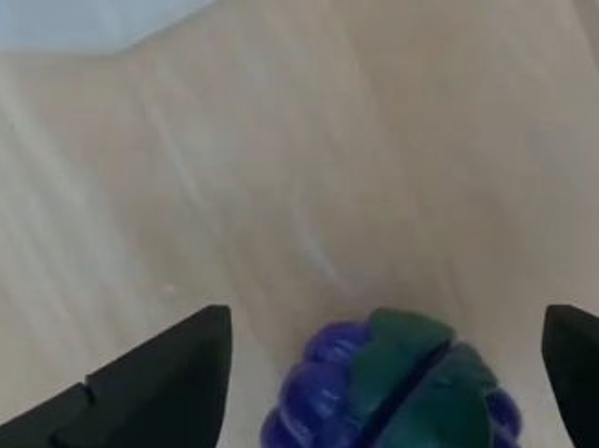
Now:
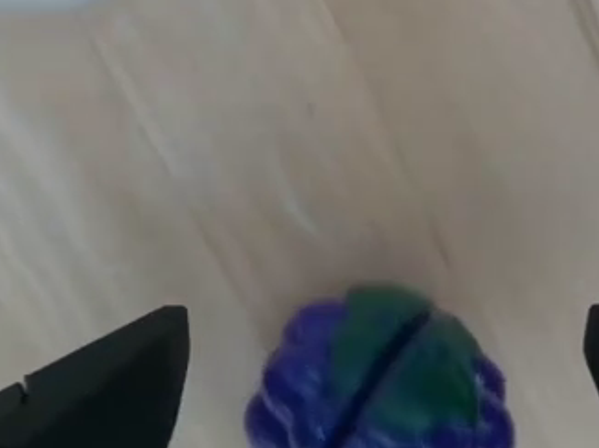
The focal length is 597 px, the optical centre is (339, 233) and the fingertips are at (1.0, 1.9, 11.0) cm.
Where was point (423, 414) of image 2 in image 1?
[436, 445]
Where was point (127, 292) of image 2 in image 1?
[143, 308]
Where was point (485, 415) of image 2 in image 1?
out of view
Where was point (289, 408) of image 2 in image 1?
[306, 428]
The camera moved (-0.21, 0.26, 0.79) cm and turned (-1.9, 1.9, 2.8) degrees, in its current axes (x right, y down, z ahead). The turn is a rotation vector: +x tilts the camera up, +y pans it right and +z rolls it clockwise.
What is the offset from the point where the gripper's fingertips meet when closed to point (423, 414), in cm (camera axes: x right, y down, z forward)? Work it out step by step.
Same point in image 1: (436, 445)
Lens distortion: small
With the camera's turn undone = (436, 445) rotated by (1.9, -1.9, -2.8) degrees = (424, 418)
Shift in y = 418 - 414 = 4 px, too small to triangulate
Depth ≈ 10.5 cm
Right of the camera = (x - centre x) × depth / focal length = (423 - 339) × 10.5 / 597 = 1.5 cm
Down from the camera = (y - centre y) × depth / focal length = (414 - 233) × 10.5 / 597 = 3.2 cm
Offset = (right, down, depth) - fingertips = (1.5, 3.2, 10.5) - (1.0, 1.9, 11.0) = (0.5, 1.3, -0.5) cm
Between the fingers? maybe
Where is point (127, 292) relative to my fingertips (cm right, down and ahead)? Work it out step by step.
Same point in image 1: (143, 308)
Lens distortion: small
With the camera's turn undone = (143, 308) rotated by (1.9, -1.9, -2.8) degrees = (125, 299)
Shift in y = 299 - 292 = 7 px, too small to triangulate
Depth ≈ 12.9 cm
Right of the camera = (x - centre x) × depth / focal length = (127 - 339) × 12.9 / 597 = -4.6 cm
Down from the camera = (y - centre y) × depth / focal length = (292 - 233) × 12.9 / 597 = 1.3 cm
Offset = (right, down, depth) - fingertips = (-4.6, 1.3, 12.9) - (1.0, 1.9, 11.0) = (-5.6, -0.6, 1.9) cm
Between the fingers? no
